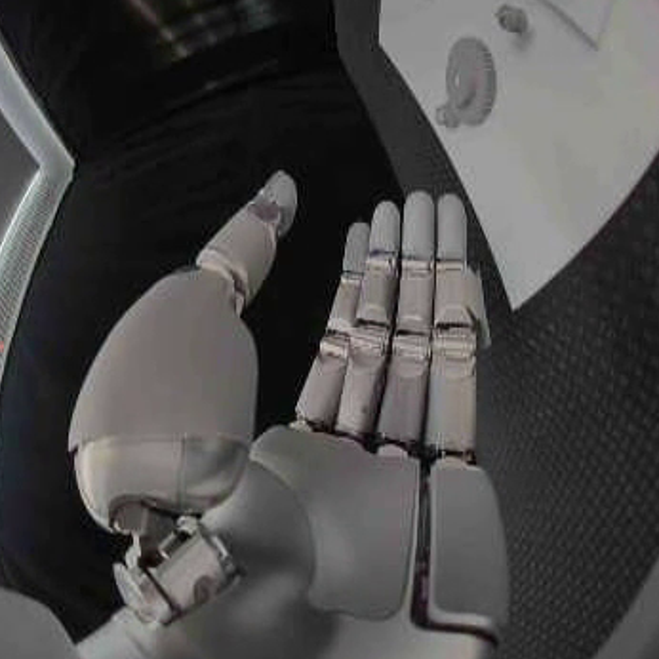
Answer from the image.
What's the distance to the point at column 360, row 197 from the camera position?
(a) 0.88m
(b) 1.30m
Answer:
(a) 0.88m
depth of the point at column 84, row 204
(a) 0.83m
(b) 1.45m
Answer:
(a) 0.83m
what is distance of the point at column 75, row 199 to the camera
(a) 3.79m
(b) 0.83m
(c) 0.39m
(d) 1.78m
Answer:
(b) 0.83m
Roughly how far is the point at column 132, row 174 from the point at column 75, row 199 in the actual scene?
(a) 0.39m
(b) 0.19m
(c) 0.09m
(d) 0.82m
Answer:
(a) 0.39m
